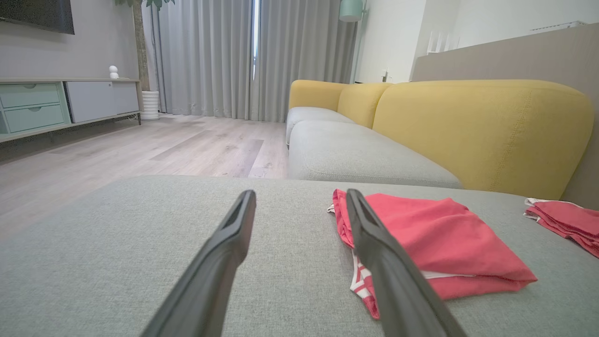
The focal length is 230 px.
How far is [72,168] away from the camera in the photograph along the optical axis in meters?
1.317

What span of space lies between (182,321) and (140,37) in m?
3.629

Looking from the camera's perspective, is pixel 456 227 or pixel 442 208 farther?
pixel 442 208

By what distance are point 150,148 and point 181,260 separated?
1925 mm

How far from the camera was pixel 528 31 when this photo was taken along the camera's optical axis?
1124 millimetres

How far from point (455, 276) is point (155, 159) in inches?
70.90

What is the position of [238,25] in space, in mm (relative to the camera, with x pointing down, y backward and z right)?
(-2170, -3179, -859)

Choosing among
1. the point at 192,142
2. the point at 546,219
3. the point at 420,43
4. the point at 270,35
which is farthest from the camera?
the point at 270,35

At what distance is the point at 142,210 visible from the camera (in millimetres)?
335

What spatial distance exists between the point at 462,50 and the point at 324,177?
1.244m

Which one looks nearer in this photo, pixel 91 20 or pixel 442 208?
pixel 442 208

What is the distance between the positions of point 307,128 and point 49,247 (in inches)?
46.25

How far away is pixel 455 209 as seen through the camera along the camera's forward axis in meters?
0.313

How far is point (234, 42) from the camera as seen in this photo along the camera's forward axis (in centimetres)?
325.7

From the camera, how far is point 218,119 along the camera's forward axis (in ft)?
11.265

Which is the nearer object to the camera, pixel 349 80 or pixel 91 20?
pixel 91 20

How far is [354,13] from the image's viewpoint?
2757 millimetres

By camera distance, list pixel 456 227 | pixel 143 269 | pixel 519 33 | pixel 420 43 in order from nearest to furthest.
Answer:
pixel 143 269, pixel 456 227, pixel 519 33, pixel 420 43

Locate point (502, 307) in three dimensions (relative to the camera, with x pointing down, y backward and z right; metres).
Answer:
(0.134, -0.225, 0.210)

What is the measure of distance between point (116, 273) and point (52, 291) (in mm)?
54

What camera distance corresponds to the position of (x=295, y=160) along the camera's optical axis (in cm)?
91.9

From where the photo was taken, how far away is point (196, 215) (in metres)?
0.330

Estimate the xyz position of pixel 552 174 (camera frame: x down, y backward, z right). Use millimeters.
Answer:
(-13, -667, 783)
